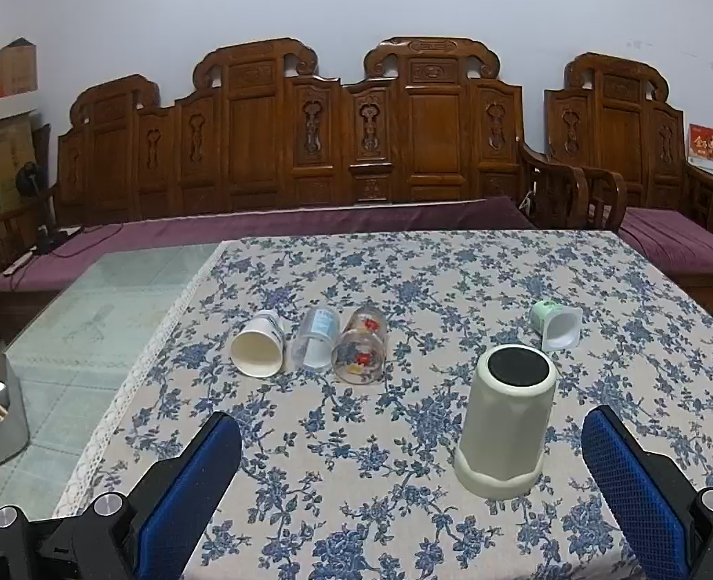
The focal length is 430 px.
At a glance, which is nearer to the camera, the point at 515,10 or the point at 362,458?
the point at 362,458

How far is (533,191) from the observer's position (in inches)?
53.88

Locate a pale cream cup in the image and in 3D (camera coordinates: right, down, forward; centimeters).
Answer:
(507, 422), at (12.0, 10.8, 31.7)

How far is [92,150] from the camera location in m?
1.618

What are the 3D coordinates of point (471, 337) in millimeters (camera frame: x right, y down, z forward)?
(167, 71, 602)

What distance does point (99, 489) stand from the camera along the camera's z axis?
1.227 feet

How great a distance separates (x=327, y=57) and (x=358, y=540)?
1617 mm

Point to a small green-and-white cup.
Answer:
(557, 325)

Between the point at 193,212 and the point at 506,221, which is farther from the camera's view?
the point at 193,212

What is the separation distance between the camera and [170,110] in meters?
1.561

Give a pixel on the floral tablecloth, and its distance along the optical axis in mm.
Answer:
[345, 487], 390 mm

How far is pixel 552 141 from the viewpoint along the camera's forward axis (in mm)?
1497

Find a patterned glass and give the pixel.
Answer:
[360, 353]

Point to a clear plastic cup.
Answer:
(315, 339)

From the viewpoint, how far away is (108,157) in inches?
63.91

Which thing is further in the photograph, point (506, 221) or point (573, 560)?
point (506, 221)

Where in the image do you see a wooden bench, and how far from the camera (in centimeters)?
(304, 149), 157.3 centimeters

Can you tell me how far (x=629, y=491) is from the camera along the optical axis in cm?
7.5

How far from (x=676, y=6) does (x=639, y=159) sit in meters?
0.828

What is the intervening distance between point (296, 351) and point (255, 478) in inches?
8.80

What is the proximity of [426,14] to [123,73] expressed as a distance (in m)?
1.331

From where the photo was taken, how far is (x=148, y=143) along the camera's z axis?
1.601 meters

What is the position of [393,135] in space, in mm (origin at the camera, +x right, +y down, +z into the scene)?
(129, -586, 1538)
